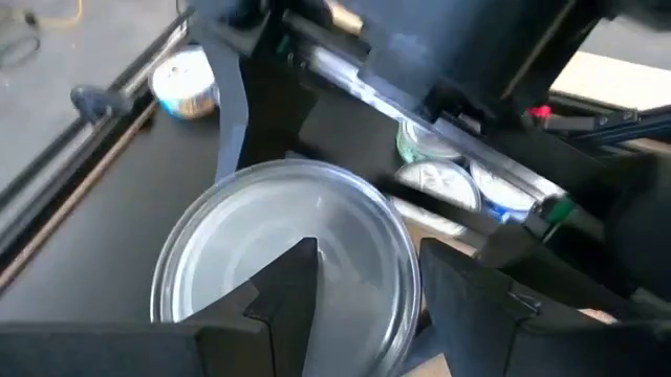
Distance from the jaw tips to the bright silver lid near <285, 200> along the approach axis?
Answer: Looking down the gripper's axis, the fingertips are behind the bright silver lid near <285, 200> by 1.7 cm.
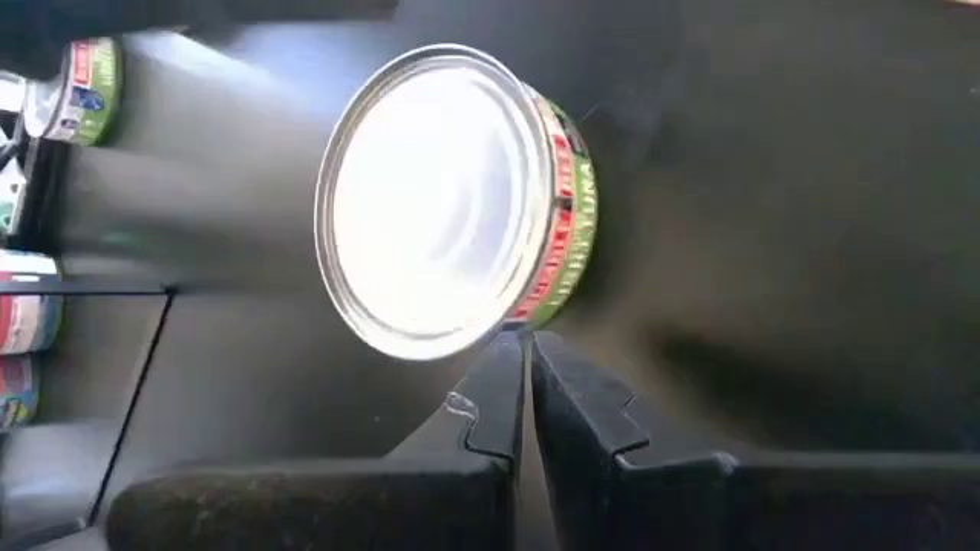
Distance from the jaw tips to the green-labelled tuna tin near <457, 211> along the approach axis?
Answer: Looking down the gripper's axis, the fingertips are behind the green-labelled tuna tin near <457, 211> by 3.3 cm.
